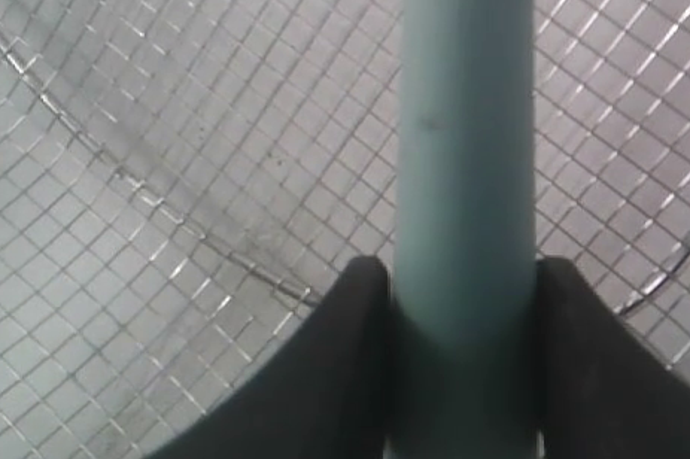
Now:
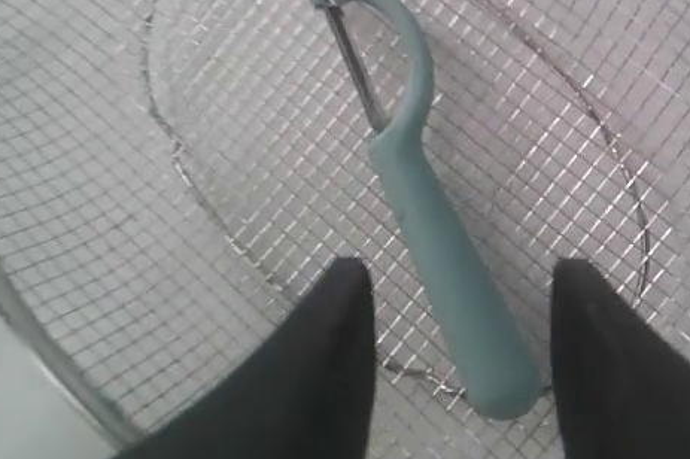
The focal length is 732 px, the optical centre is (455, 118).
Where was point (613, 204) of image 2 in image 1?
[680, 29]
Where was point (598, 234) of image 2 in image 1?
[652, 84]
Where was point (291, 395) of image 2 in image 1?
on the gripper
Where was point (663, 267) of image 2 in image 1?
out of view
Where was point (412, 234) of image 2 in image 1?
moved
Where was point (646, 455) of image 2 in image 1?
on the gripper
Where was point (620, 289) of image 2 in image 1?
out of view
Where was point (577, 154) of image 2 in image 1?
out of view
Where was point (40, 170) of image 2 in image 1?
out of view
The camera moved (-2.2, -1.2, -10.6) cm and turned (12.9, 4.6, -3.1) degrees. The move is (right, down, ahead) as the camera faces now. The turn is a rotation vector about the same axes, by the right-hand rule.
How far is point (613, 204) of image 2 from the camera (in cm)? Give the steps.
Same point in image 1: (680, 29)
Lens distortion: small
Without the rotation = (680, 29) rotated by (-12.9, -4.6, 3.1) degrees = (617, 205)
Disparity in x = 617 − 613 = 4 px, too small to triangulate
Estimated depth ≈ 24.1 cm
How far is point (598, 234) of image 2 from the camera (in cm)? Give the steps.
Same point in image 1: (652, 84)
Lens distortion: small
Without the rotation = (652, 84) rotated by (-12.9, -4.6, 3.1) degrees = (590, 259)
Disparity in y = 259 − 234 = 25 px
Pixels from centre = 259 − 118 = 141 px
Depth = (focal length × move down − pixels from centre × move ahead) ÷ disparity = (732 × (-1.2) − 141 × (-10.6)) ÷ 25 = (-878.4 − (-1494.6)) ÷ 25 = 616.2 ÷ 25 = 24.6 cm
